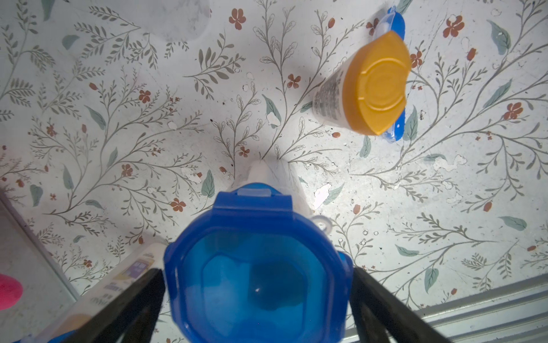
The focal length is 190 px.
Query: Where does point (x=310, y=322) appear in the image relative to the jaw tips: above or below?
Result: In the image, point (x=310, y=322) is below the jaw tips.
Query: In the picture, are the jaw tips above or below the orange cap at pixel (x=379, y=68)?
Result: The jaw tips appear below the orange cap at pixel (x=379, y=68) in the picture.
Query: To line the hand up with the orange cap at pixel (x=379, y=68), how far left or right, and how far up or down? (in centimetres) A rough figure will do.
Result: Approximately 6 centimetres to the right and 9 centimetres up.
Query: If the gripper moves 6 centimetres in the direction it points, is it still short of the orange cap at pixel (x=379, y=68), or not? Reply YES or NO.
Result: NO.
